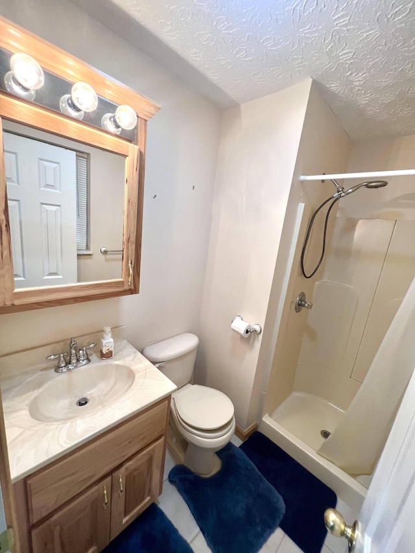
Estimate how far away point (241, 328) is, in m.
1.52
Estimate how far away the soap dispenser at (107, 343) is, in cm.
119.0
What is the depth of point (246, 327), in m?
1.51
